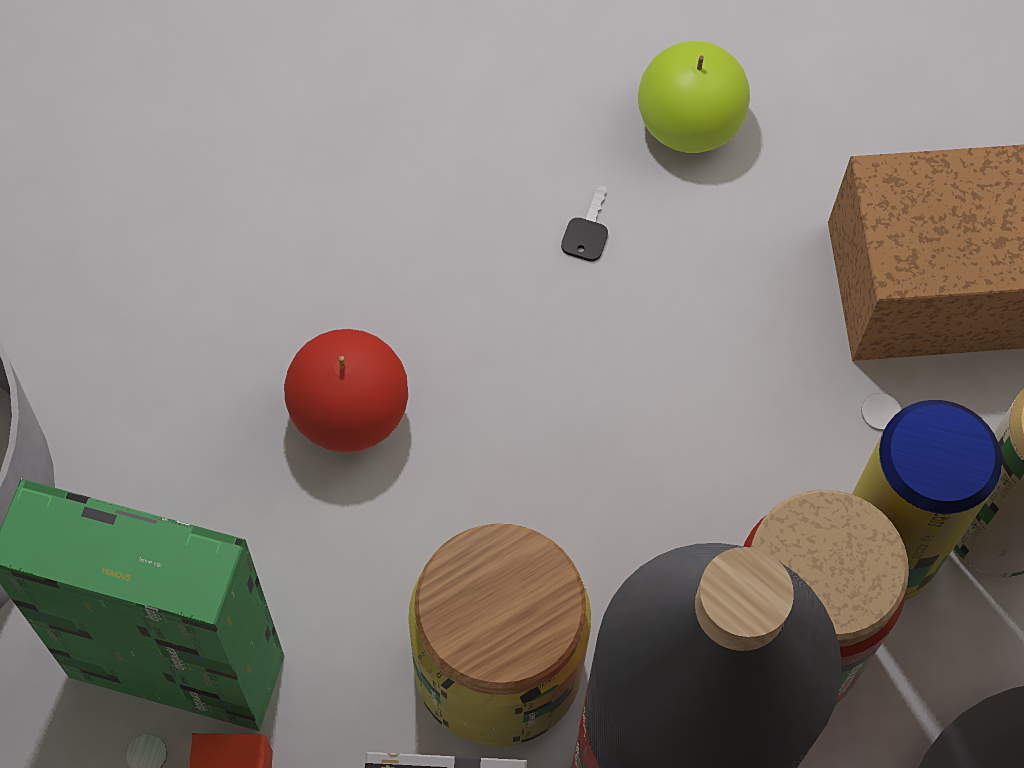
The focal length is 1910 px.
nearer of the box @ (142, 603) and the coin @ (146, 752) = box
the key @ (586, 232) range from camera (inches) = 39.9
the box @ (142, 603) to pixel (177, 267) straight line (inches) = 11.6
pixel (877, 345) vs the bottle @ (710, 665) nearer = bottle @ (710, 665)
pixel (818, 517) or pixel (177, 267) farther away = pixel (177, 267)
pixel (637, 355) distance from viewpoint (inches) = 38.9
pixel (97, 129) z-depth (inches) = 40.9
measured depth of pixel (862, 222) (inches) = 37.1
